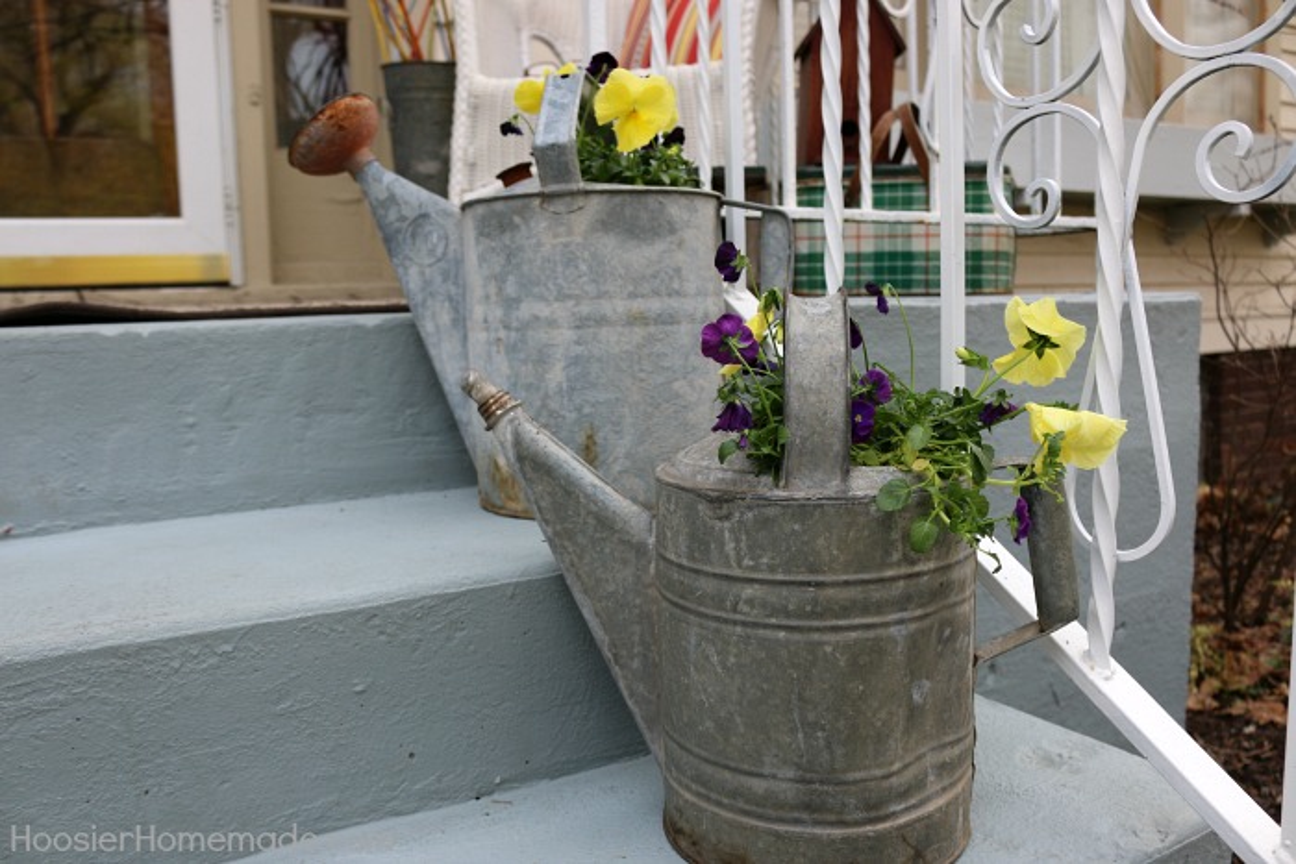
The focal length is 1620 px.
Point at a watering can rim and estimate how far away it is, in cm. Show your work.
Pixel: (582, 191)
Edge pixels: (460, 204), (719, 193)
Apparent span = sqrt((719 - 460)^2 + (204 - 193)^2) = 259 px
Physical span: about 22.0 cm
Distance = focal length * physical span / apparent span = 1620 * 22.0 / 259 = 137.6 cm
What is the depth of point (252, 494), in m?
1.517
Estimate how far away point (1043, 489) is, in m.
1.121
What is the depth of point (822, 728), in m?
1.077
